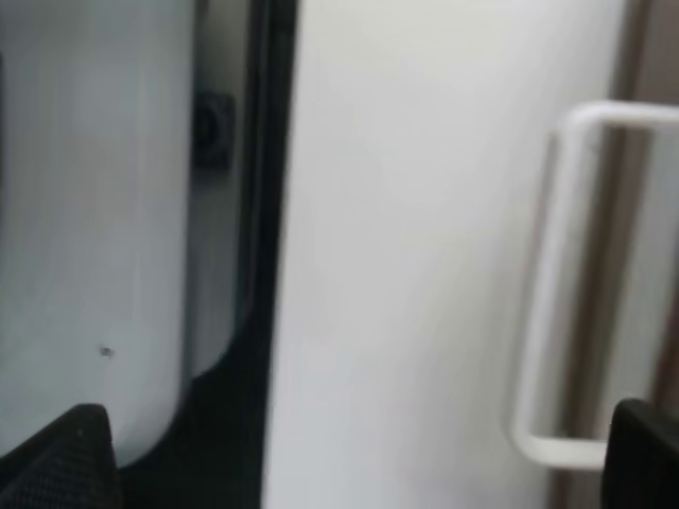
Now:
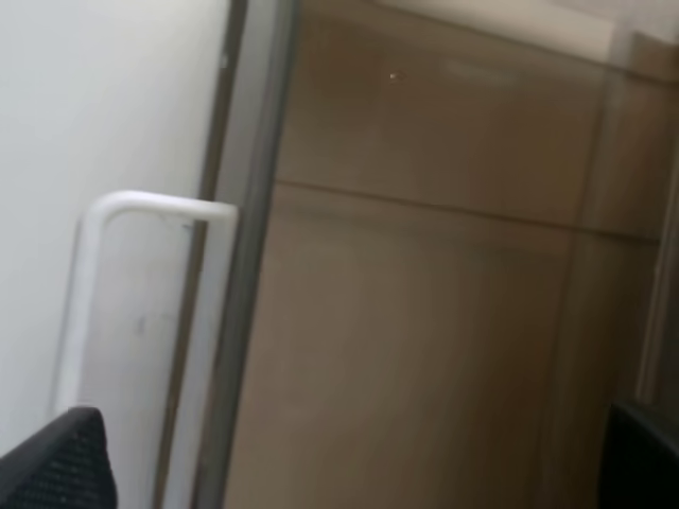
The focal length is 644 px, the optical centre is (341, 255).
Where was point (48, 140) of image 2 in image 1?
[451, 68]
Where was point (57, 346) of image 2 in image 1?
[457, 255]
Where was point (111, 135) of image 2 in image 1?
[506, 57]
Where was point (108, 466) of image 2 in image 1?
on the gripper
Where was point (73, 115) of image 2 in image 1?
[473, 41]
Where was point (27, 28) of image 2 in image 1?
out of view
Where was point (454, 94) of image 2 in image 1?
out of view
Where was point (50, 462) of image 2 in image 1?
on the gripper
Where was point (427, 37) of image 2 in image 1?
out of view
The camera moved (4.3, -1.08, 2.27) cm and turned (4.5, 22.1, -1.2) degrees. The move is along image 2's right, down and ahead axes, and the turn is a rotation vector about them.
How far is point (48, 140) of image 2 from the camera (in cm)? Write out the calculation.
Same point in image 1: (451, 68)
Lens distortion: small
With the camera's turn undone = (451, 68) rotated by (-4.5, -22.1, 1.2) degrees = (203, 121)
Shift in x = 203 - 48 = 155 px
Pixels from centre = 203 - 341 = -138 px
Depth = (focal length · move right - pixels from centre · move ahead) / shift = (644 · 4.3 - (-138) · 2.27) / 155 = (2769.2 - (-313.26)) / 155 = 3082.46 / 155 = 19.9 cm
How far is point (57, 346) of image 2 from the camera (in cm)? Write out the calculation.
Same point in image 1: (457, 255)
Lens distortion: small
With the camera's turn undone = (457, 255) rotated by (-4.5, -22.1, 1.2) degrees = (205, 306)
Shift in x = 205 - 57 = 148 px
Pixels from centre = 205 - 341 = -136 px
Depth = (focal length · move right - pixels from centre · move ahead) / shift = (644 · 4.3 - (-136) · 2.27) / 148 = (2769.2 - (-308.72)) / 148 = 3077.92 / 148 = 20.8 cm
